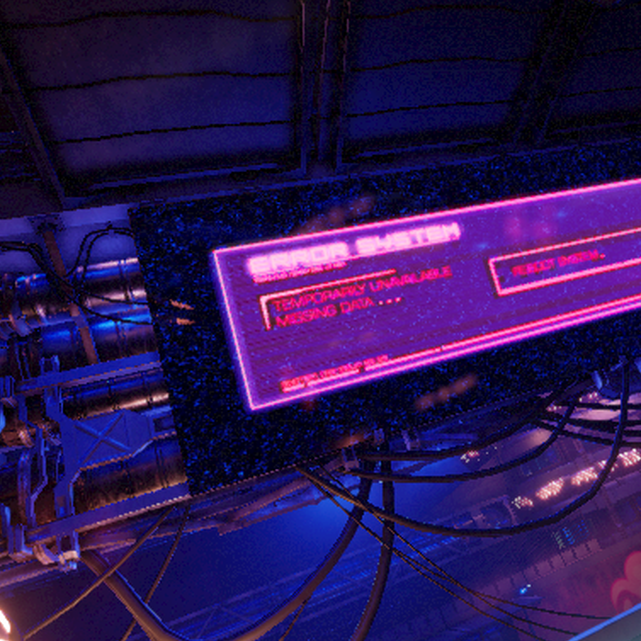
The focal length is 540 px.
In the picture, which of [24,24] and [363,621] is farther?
[363,621]

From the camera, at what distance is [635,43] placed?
945cm

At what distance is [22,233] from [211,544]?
44.8m

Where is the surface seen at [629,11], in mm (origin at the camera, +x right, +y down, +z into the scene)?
(5405, -5406, 8785)

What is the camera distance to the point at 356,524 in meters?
8.71

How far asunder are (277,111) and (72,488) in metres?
6.45

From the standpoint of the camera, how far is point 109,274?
9557 millimetres

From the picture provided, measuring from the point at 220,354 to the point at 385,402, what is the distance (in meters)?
2.67

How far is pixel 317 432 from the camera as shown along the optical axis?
334 inches

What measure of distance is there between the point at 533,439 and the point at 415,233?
1120 inches

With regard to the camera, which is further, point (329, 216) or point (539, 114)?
point (539, 114)

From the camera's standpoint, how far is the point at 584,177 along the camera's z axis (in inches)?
406

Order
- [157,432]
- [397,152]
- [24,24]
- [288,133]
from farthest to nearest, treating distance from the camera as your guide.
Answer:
[397,152] > [288,133] > [157,432] > [24,24]

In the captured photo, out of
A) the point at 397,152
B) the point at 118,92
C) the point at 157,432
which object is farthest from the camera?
the point at 397,152

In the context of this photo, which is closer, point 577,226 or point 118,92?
point 118,92

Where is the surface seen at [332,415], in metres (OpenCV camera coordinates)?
(0.24, 1.49, 8.56)

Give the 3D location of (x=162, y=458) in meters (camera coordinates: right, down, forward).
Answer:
(-2.35, 2.11, 8.78)

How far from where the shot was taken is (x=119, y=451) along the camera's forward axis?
836 cm

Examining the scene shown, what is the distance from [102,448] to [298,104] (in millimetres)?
5934

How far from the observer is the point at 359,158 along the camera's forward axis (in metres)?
9.79

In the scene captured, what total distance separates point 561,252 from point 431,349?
3377mm

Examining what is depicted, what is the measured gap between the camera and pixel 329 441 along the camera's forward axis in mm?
8472

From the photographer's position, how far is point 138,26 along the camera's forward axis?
720 centimetres
